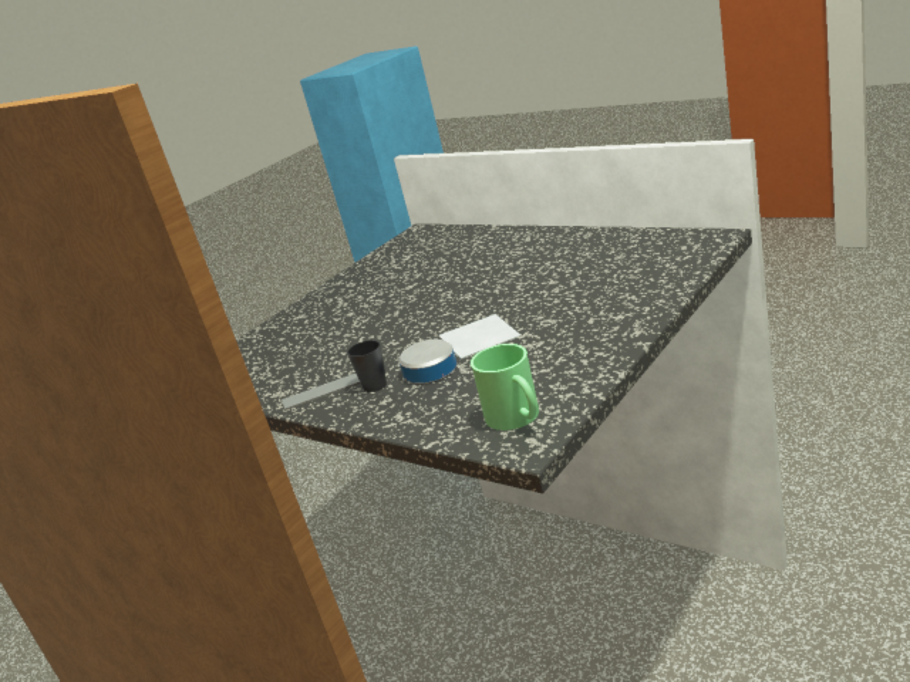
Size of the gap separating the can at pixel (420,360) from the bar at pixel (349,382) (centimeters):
6.2 centimetres
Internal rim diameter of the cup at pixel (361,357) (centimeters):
4.7 centimetres
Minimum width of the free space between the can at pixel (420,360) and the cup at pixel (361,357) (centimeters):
2.3 centimetres
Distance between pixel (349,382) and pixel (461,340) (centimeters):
19.3 centimetres
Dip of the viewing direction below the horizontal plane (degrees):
26°
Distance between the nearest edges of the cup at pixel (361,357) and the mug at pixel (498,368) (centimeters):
19.7 centimetres
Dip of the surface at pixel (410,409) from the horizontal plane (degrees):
0°
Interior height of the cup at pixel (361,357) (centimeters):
6.3 centimetres
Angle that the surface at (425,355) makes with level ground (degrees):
1°
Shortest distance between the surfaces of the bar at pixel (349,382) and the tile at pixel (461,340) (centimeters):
14.4 centimetres
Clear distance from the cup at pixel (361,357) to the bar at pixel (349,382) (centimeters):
1.0 centimetres
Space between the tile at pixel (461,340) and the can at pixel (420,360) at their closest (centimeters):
1.0 centimetres
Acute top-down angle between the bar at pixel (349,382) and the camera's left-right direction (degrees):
18°
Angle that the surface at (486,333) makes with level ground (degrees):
0°
